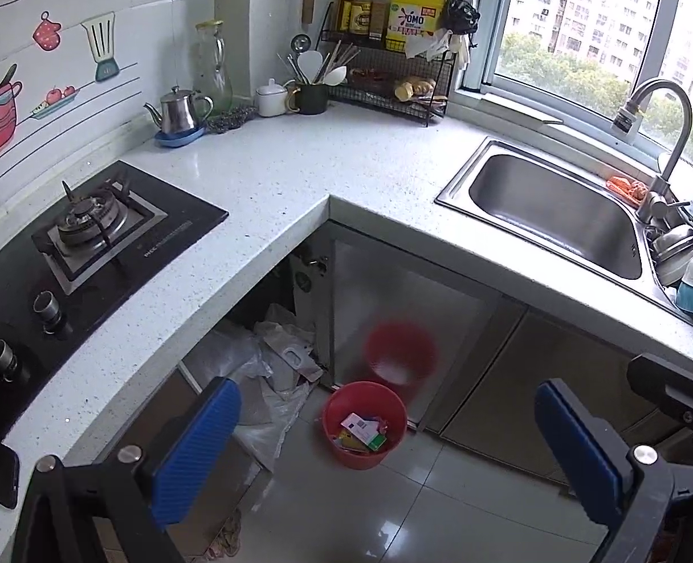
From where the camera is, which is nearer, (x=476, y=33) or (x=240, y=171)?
(x=240, y=171)

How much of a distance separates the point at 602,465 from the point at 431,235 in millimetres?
463

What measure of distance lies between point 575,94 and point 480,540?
136.9 centimetres

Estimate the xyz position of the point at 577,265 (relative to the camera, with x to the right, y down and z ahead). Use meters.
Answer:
(0.366, -0.024, 0.466)

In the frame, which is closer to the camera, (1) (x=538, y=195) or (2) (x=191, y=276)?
(2) (x=191, y=276)

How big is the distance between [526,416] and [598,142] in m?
0.768

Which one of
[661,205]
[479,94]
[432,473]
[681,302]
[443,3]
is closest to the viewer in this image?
[681,302]

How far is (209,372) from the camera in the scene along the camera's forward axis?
0.675 metres

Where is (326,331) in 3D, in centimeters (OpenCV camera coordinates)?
(-5.2, 12.8, 87.8)

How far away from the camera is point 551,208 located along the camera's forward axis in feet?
2.571

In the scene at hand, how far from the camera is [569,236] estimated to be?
0.796m

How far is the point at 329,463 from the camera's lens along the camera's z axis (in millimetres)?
988

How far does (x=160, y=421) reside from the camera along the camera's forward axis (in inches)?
16.88

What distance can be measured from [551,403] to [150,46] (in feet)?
3.164

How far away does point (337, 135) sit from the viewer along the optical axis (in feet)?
2.422

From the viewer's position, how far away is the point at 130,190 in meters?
0.557

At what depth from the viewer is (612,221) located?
2.201ft

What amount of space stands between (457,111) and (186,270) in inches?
32.67

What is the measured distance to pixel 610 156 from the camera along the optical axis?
27.22 inches

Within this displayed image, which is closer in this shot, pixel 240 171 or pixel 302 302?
pixel 240 171

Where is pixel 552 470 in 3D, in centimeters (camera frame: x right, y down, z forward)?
(60.3, 58.0, 80.1)

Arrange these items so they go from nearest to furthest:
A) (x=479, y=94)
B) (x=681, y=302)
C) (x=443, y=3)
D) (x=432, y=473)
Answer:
(x=681, y=302) → (x=443, y=3) → (x=479, y=94) → (x=432, y=473)

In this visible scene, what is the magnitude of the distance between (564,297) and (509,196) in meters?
0.484
